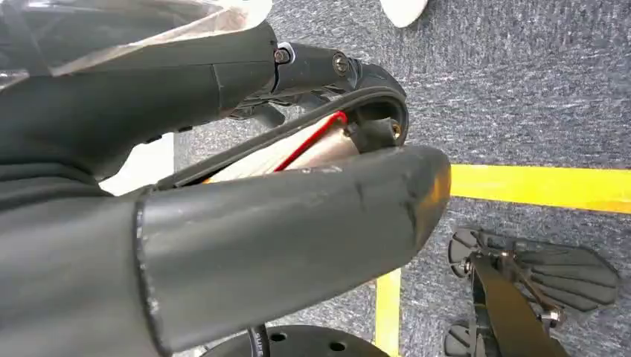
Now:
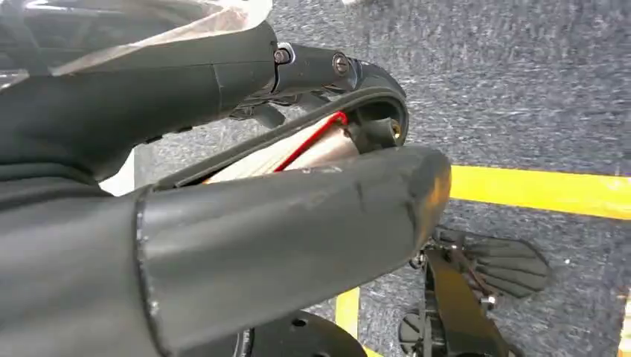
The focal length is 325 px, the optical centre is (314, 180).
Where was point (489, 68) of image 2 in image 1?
[538, 58]
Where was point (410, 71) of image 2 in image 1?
[447, 67]
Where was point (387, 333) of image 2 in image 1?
[431, 346]
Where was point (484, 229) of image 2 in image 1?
[539, 234]
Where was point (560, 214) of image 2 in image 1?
[629, 217]
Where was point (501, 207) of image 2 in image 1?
[558, 209]
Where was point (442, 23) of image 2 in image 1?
[482, 14]
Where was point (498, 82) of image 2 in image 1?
[549, 72]
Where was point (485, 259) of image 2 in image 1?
[541, 268]
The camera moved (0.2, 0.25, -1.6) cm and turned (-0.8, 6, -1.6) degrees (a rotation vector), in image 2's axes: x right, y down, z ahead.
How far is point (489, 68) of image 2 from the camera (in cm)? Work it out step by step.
In image 1: (538, 58)
Lens distortion: small
Without the rotation = (538, 58) rotated by (0.8, -6, 1.6) degrees = (495, 66)
Shift in x = 495 - 489 = 6 px, too small to triangulate
Depth by eye ≈ 54.1 cm
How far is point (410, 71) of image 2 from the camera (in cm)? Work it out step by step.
In image 1: (447, 67)
Lens distortion: small
Without the rotation = (447, 67) rotated by (0.8, -6, 1.6) degrees = (412, 69)
Shift in x = 412 - 410 = 2 px, too small to triangulate
Depth by eye ≈ 63.0 cm
